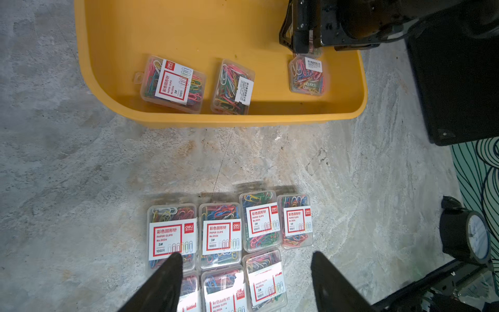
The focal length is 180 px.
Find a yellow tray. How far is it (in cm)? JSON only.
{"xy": [198, 33], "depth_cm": 26.0}
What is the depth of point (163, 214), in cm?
19.3
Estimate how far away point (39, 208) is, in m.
0.17
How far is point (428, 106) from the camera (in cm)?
42.5
